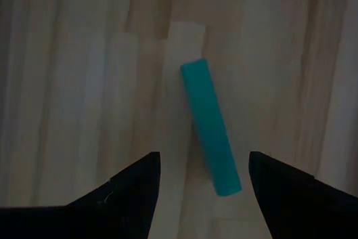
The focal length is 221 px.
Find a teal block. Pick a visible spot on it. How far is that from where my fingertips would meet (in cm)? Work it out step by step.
Where the fingertips would meet: pixel (206, 160), depth: about 10.9 cm
Teal block: pixel (210, 126), depth: about 11.8 cm
Ahead = object depth - fingertip depth = 11.8 - 10.9 = 0.9 cm
Right of the fingertips: about 0.3 cm
Down from the fingertips: about -1.6 cm
Distance = sqrt(ahead^2 + right^2 + down^2) = sqrt(0.9^2 + 0.3^2 + (-1.6)^2) = 1.9 cm
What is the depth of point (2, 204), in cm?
13.6
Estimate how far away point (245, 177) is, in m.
0.15
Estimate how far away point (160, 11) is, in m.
0.13
